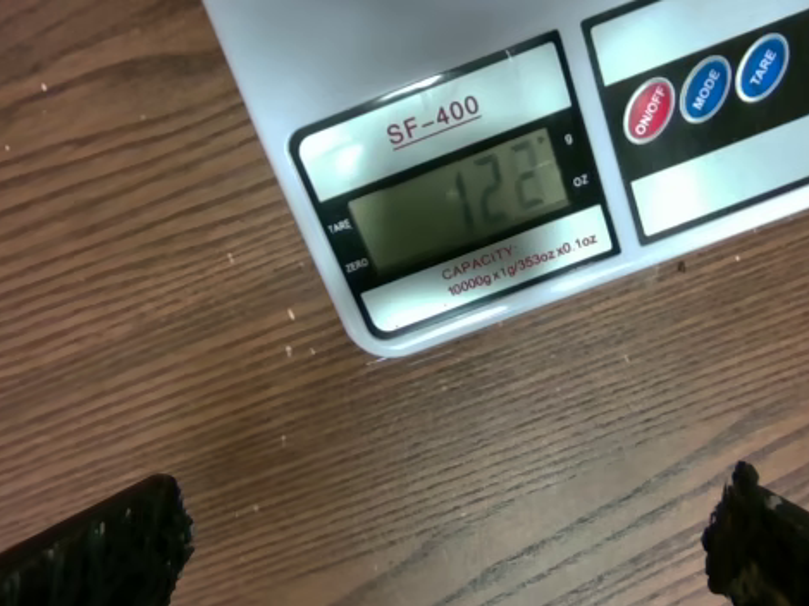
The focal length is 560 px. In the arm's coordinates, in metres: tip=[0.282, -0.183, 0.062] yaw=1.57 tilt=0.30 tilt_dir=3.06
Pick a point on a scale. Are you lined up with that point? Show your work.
Scale: at (522, 145)
Where the gripper would land: (454, 389)
Gap right in the image ≈ 0.016 m
Gap up in the image ≈ 0.068 m
Image right, in the arm's axes = (cos(yaw), sin(yaw)) = (cos(1.57), sin(1.57)) = (0.001, 1.000)
Image up, in the arm's axes = (-sin(yaw), cos(yaw)) = (-1.000, 0.001)
Move = gap right × image right + gap up × image up = 0.016 × (0.001, 1.000) + 0.068 × (-1.000, 0.001) = (-0.068, 0.016) m
Goal = tip + move = (0.282, -0.183) + (-0.068, 0.016) = (0.214, -0.167) m
Distance to move = √((-0.068)² + 0.016²) = 0.070 m
Lined up (within 0.02 m)? 0.070 ≥ 0.02, so no
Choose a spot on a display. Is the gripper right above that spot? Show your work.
Display: at (431, 216)
Where the gripper would land: (454, 389)
Gap right in the image ≈ -0.006 m
Gap up in the image ≈ 0.051 m
Image right, in the arm's axes = (cos(yaw), sin(yaw)) = (cos(1.57), sin(1.57)) = (0.001, 1.000)
Image up, in the arm's axes = (-sin(yaw), cos(yaw)) = (-1.000, 0.001)
Move = gap right × image right + gap up × image up = -0.006 × (0.001, 1.000) + 0.051 × (-1.000, 0.001) = (-0.051, -0.006) m
Goal = tip + move = (0.282, -0.183) + (-0.051, -0.006) = (0.231, -0.189) m
Distance to move = √((-0.051)² + (-0.006)²) = 0.051 m
Lined up (within 0.02 m)? 0.051 ≥ 0.02, so no
